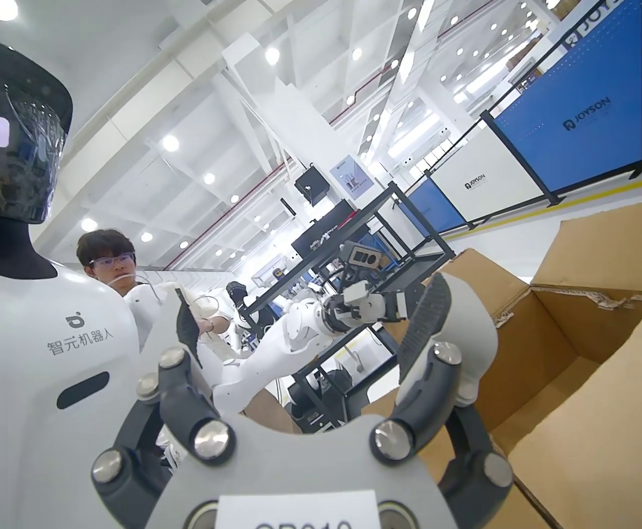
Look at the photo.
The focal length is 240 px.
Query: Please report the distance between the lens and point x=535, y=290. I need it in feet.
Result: around 1.2ft
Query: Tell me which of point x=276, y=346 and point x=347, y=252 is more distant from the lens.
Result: point x=276, y=346
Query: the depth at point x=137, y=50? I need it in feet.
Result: around 9.8ft
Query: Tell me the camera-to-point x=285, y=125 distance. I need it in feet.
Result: around 11.9ft
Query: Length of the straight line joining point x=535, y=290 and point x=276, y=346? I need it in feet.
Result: around 1.5ft
